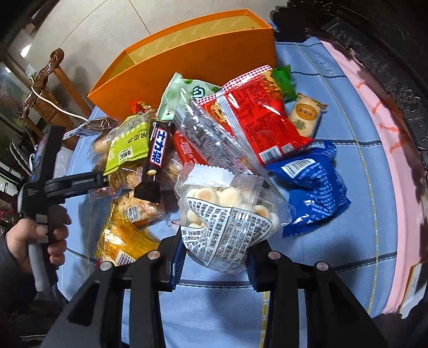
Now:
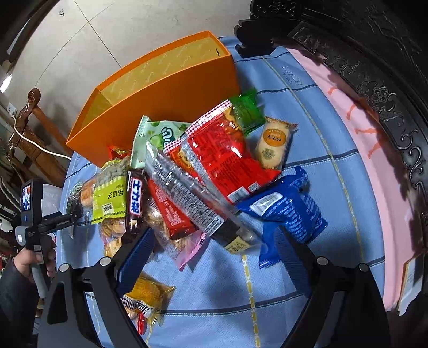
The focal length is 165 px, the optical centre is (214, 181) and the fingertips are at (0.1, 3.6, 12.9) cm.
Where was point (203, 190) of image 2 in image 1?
[235, 143]
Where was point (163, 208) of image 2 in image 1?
[186, 160]
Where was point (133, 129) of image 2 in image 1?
[163, 85]
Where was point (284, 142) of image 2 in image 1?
[315, 118]
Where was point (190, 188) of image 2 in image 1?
[222, 137]
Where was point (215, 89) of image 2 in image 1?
[253, 58]
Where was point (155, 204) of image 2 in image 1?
[178, 157]
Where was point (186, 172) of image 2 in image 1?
[219, 124]
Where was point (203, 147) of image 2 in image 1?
[240, 101]
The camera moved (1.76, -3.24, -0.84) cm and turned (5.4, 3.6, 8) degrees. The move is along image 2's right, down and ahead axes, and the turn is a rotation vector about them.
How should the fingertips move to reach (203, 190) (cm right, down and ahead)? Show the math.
Match in image 1: (235, 143)
Lens distortion: small
With the camera's turn undone = (235, 143) rotated by (-5.4, -3.6, -8) degrees = (220, 157)
Shift in y = 157 - 190 = -33 px
Pixels from centre = 157 - 181 = -24 px
Depth = (focal length · move down - pixels from centre · move ahead) / shift = (165 · (-3.24) - (-24) · (-0.84)) / (-33) = (-534.6 - 20.16) / (-33) = -554.76 / (-33) = 16.8 cm
Right of the camera = (x - centre x) · depth / focal length = (203 - 214) · 16.8 / 165 = -1.1 cm
Down from the camera = (y - centre y) · depth / focal length = (190 - 181) · 16.8 / 165 = 0.9 cm
Offset = (right, down, depth) - fingertips = (-1.1, 0.9, 16.8) - (0.1, 3.6, 12.9) = (-1.2, -2.7, 3.9) cm
Is that point where the fingertips would close? no
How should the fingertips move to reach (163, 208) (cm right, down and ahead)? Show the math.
Match in image 1: (186, 160)
Lens distortion: small
With the camera's turn undone = (186, 160) rotated by (-5.4, -3.6, -8) degrees = (174, 180)
Shift in y = 180 - 208 = -28 px
Pixels from centre = 180 - 181 = -1 px
Depth = (focal length · move down - pixels from centre · move ahead) / shift = (165 · (-3.24) - (-1) · (-0.84)) / (-28) = (-534.6 - 0.84) / (-28) = -535.44 / (-28) = 19.1 cm
Right of the camera ≈ -6.2 cm
Down from the camera ≈ 3.3 cm
Offset = (right, down, depth) - fingertips = (-6.2, 3.3, 19.1) - (0.1, 3.6, 12.9) = (-6.3, -0.3, 6.2) cm
Is that point where the fingertips would close? no
